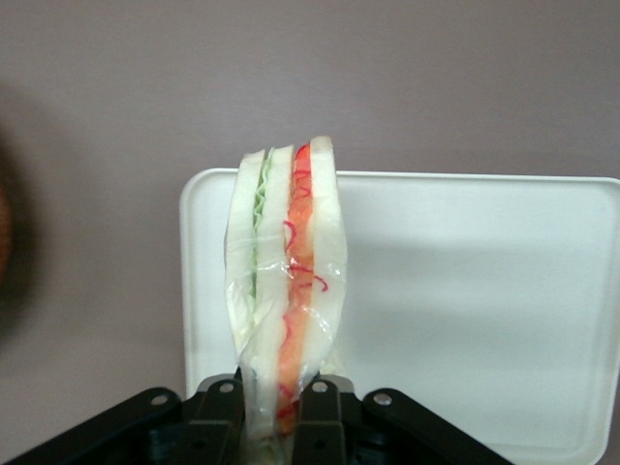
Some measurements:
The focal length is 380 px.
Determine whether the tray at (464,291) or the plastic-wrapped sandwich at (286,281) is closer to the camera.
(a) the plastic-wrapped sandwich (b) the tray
(a)
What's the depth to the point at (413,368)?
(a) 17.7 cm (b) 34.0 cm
(b)
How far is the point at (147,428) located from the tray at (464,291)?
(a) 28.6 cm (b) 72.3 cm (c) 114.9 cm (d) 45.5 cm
(a)
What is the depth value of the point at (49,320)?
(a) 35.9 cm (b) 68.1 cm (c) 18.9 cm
(a)
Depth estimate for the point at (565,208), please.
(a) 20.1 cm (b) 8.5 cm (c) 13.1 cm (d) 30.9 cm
(d)
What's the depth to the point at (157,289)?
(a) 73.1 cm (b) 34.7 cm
(b)
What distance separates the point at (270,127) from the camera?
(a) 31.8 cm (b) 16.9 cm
(a)
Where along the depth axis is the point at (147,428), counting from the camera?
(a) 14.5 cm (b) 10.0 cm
(b)
